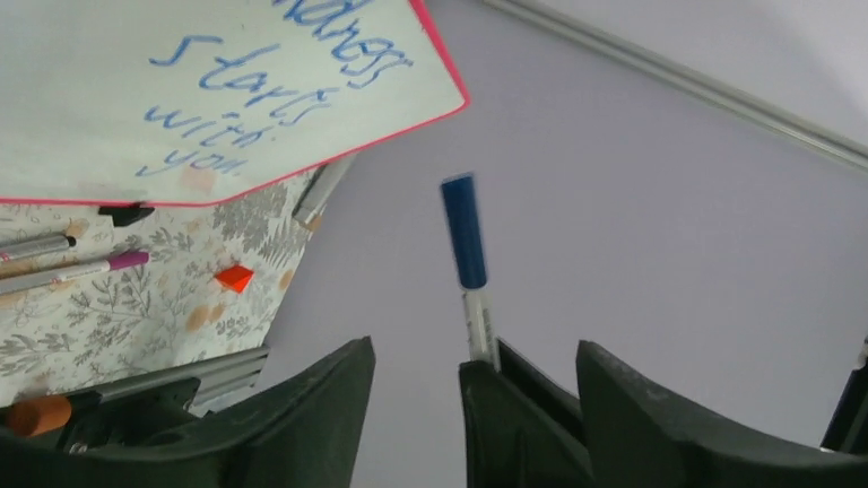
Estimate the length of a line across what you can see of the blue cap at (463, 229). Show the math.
True size ≈ 4.1 cm
Opposite edges: (456, 177), (471, 288)
Size in the image = √((471 − 456)² + (288 − 177)²) = 112 px
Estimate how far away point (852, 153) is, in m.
0.807
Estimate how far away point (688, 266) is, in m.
0.841
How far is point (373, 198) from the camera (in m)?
0.864
